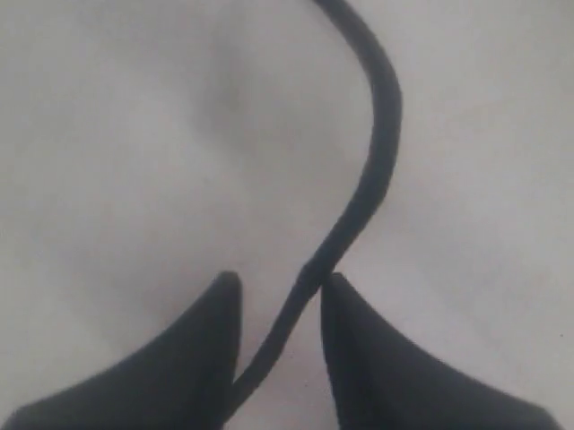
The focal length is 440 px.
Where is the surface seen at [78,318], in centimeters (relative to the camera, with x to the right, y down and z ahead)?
(-8.1, 4.8, 17.3)

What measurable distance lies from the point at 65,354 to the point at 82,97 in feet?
0.33

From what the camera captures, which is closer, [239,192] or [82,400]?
[82,400]

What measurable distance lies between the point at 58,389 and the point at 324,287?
11.3cm

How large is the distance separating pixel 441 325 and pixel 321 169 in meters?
0.08

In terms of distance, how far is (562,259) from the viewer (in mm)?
172

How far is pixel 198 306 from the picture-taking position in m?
0.10

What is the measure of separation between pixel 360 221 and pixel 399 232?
1.5 cm

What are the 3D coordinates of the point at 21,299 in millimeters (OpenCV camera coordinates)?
(-102, 40, 172)

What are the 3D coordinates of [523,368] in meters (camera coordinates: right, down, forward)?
(0.095, 0.070, 0.179)

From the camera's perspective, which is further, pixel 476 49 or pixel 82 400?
pixel 476 49

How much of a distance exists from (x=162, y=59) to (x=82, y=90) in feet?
0.10

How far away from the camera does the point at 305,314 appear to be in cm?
17.3

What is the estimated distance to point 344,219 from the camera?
0.554 feet

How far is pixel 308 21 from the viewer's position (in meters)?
0.16

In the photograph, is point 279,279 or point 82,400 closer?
point 82,400

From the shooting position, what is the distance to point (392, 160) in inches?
6.53

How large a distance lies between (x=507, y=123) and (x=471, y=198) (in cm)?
3.0

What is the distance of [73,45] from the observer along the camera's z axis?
0.16 meters

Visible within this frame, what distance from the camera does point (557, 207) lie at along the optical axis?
0.17 m

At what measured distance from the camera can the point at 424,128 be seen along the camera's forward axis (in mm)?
164
